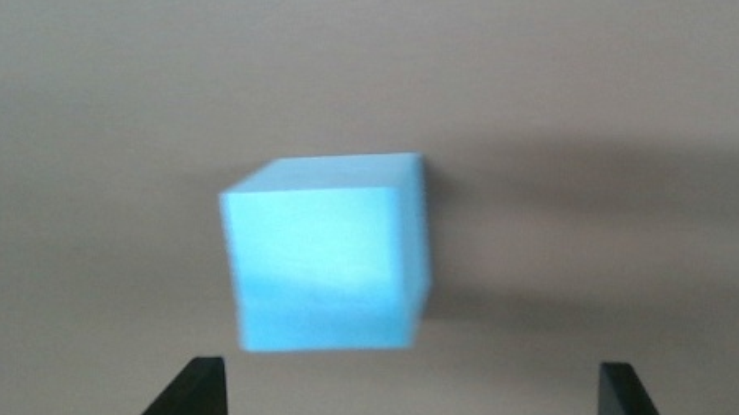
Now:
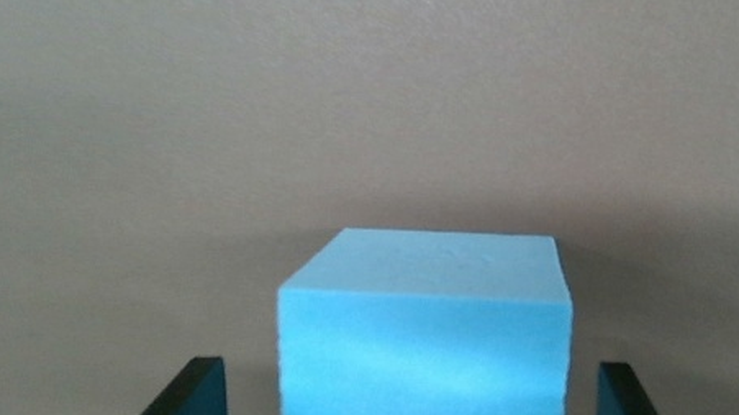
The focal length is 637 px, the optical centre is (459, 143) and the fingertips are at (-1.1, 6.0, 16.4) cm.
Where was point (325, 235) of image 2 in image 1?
[261, 163]
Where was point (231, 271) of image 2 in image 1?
[203, 195]
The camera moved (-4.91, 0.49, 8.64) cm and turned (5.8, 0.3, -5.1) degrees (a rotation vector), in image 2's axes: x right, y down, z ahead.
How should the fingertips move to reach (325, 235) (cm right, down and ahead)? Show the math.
Same point in image 1: (261, 163)
Lens distortion: small
Corrected for the turn = (261, 163) rotated by (-5.8, -0.3, 5.1) degrees = (252, 210)
Parallax in x = 252 - 325 = -73 px
Pixels from centre = 252 - 459 = -207 px
Depth = (focal length · move right - pixels from centre · move ahead) / parallax = (637 · (-4.91) - (-207) · 8.64) / (-73) = (-3127.67 - (-1788.48)) / (-73) = -1339.19 / (-73) = 18.3 cm
Right of the camera = (x - centre x) · depth / focal length = (325 - 459) · 18.3 / 637 = -3.8 cm
Down from the camera = (y - centre y) · depth / focal length = (235 - 143) · 18.3 / 637 = 2.6 cm
From the fingertips = (right, down, depth) - fingertips = (-3.8, 2.6, 18.3) - (-1.1, 6.0, 16.4) = (-2.7, -3.4, 1.9) cm
Between the fingers? no
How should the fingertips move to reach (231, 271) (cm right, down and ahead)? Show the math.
Same point in image 1: (203, 195)
Lens distortion: small
Corrected for the turn = (203, 195) rotated by (-5.8, -0.3, 5.1) degrees = (190, 237)
Parallax in x = 190 - 231 = -41 px
Pixels from centre = 190 - 459 = -269 px
Depth = (focal length · move right - pixels from centre · move ahead) / parallax = (637 · (-4.91) - (-269) · 8.64) / (-41) = (-3127.67 - (-2324.16)) / (-41) = -803.51 / (-41) = 19.6 cm
Right of the camera = (x - centre x) · depth / focal length = (231 - 459) · 19.6 / 637 = -7.0 cm
Down from the camera = (y - centre y) · depth / focal length = (271 - 143) · 19.6 / 637 = 3.9 cm
From the fingertips = (right, down, depth) - fingertips = (-7.0, 3.9, 19.6) - (-1.1, 6.0, 16.4) = (-5.9, -2.1, 3.2) cm
Between the fingers? no
